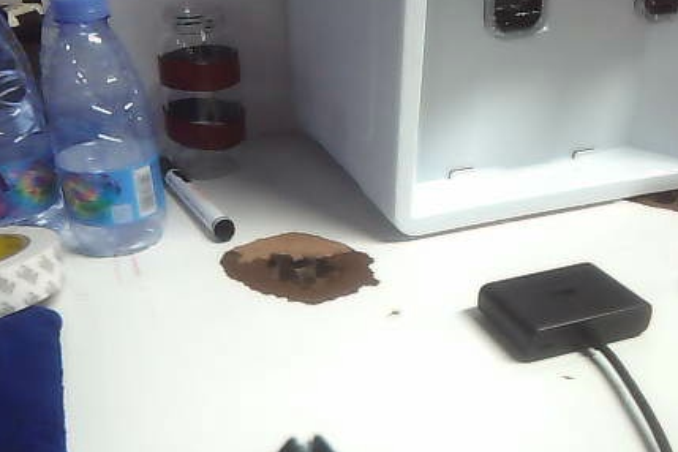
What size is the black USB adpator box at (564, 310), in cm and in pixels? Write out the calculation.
True span ~ 7.6 cm
Edges: (492, 326), (636, 295)
Span in pixels = sqrt((636 - 492)**2 + (326 - 295)**2) = 147 px
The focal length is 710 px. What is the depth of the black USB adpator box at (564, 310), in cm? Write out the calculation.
Distance = focal length * true span / span in pixels = 710 * 7.6 / 147 = 36.7 cm
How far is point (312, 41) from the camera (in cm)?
58.6
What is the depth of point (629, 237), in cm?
47.9
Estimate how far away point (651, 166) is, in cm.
53.3
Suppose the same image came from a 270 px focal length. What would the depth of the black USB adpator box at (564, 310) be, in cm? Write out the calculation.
Distance = focal length * true span / span in pixels = 270 * 7.6 / 147 = 14.0 cm
